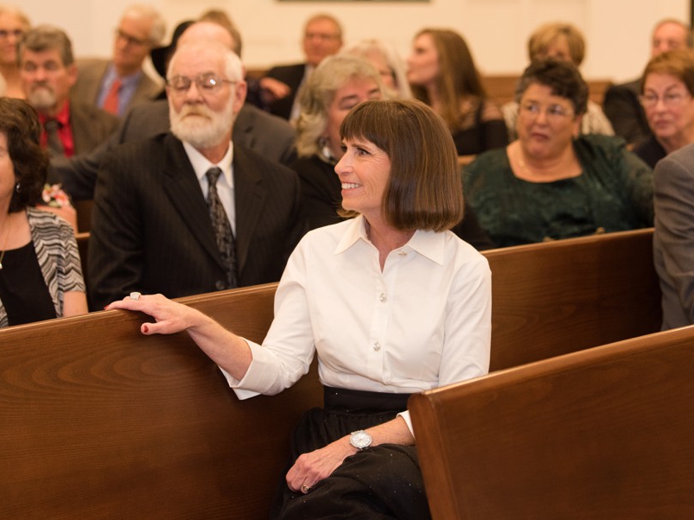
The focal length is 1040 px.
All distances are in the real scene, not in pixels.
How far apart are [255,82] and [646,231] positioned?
2600mm

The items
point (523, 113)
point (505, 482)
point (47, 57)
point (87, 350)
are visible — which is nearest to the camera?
point (505, 482)

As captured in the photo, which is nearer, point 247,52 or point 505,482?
point 505,482

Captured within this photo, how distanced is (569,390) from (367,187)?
27.6 inches

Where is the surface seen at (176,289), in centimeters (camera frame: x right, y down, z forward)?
(-52, 9, 316)

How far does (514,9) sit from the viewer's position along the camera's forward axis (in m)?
8.99

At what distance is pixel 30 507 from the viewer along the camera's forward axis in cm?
201

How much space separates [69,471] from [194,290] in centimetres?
113

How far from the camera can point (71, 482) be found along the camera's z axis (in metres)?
2.07

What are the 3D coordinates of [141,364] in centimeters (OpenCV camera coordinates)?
(-44, 22, 221)

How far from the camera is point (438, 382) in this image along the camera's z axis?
235 cm

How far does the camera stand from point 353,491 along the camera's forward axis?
2031 mm

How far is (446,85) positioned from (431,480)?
3494mm

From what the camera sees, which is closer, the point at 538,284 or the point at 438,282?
the point at 438,282

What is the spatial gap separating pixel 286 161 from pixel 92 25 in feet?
8.77

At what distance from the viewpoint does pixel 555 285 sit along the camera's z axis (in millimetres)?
3129

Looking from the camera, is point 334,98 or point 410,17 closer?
point 334,98

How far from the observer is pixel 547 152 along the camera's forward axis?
388 centimetres

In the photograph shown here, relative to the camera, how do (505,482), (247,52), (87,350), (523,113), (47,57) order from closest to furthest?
(505,482) < (87,350) < (523,113) < (47,57) < (247,52)

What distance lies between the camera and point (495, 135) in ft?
15.6

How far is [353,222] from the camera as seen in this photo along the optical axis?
95.6 inches

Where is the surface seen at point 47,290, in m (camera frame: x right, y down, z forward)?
(-0.82, 0.08, 2.83)

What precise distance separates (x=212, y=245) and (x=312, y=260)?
83 centimetres
